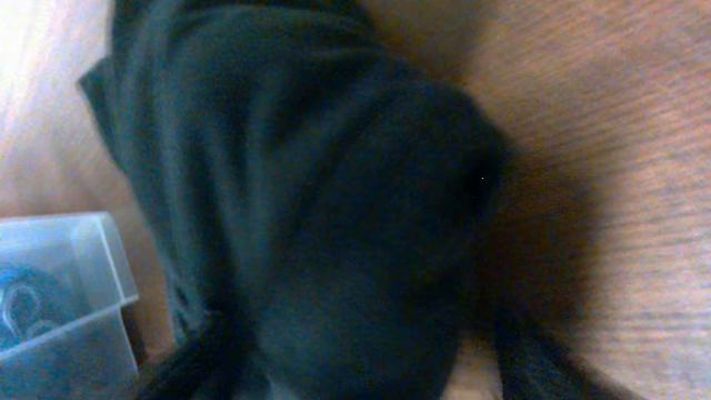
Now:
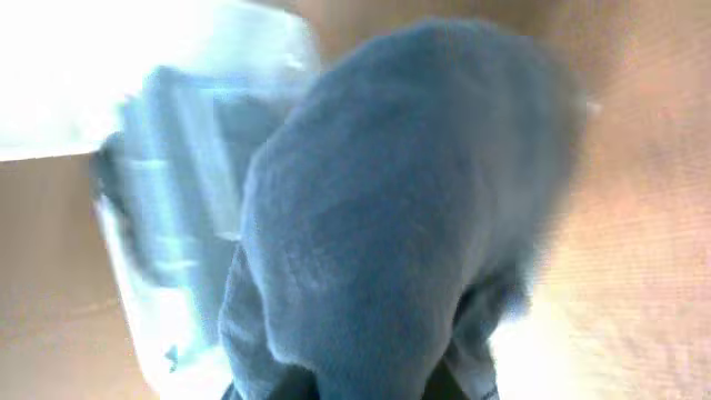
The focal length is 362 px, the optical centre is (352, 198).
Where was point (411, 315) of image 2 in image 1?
moved
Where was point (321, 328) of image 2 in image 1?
moved
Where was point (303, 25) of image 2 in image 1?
[116, 227]
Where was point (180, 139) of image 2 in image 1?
out of view
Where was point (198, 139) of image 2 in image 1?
out of view
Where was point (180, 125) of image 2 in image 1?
out of view
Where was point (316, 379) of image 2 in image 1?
on the gripper
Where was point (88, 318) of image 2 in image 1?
out of view
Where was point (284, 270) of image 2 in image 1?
moved
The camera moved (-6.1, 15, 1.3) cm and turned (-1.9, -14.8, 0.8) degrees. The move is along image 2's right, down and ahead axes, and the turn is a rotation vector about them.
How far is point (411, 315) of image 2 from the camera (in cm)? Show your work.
In image 1: it moved, so can't triangulate
Estimated depth ≈ 7.1 cm
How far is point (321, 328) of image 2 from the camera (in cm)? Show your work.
In image 1: it moved, so can't triangulate
Estimated depth ≈ 7.1 cm
